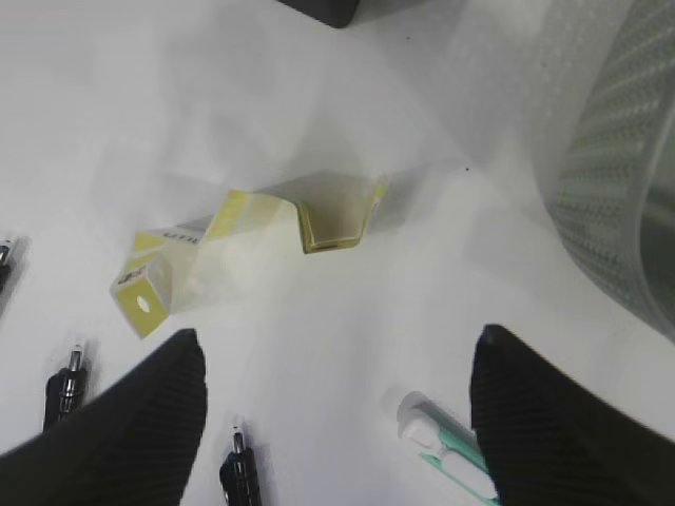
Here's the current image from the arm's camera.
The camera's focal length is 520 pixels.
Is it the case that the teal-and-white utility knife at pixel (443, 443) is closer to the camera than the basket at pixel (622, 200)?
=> No
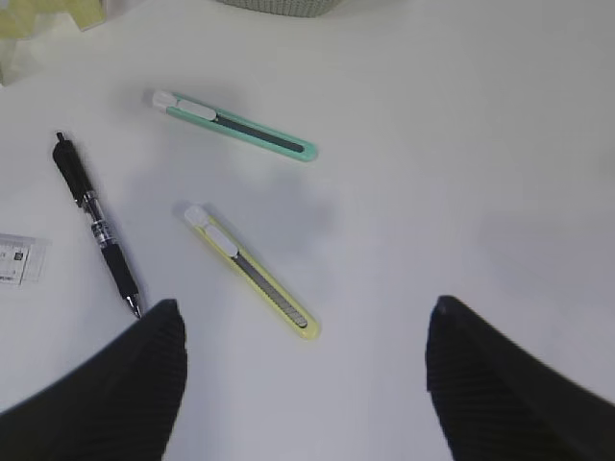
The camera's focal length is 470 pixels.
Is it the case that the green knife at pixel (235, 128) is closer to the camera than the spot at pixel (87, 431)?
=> No
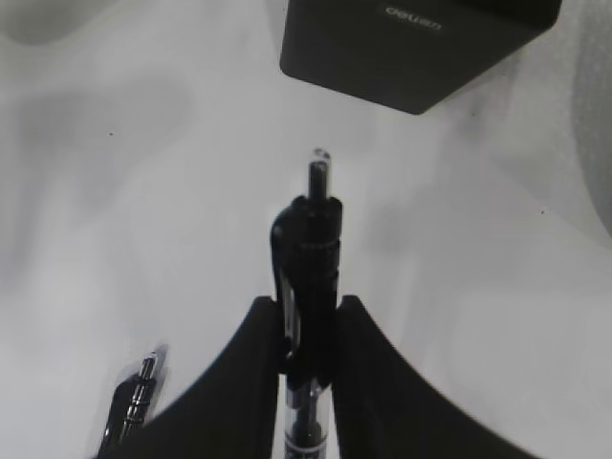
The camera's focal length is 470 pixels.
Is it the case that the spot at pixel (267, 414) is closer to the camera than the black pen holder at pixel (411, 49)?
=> Yes
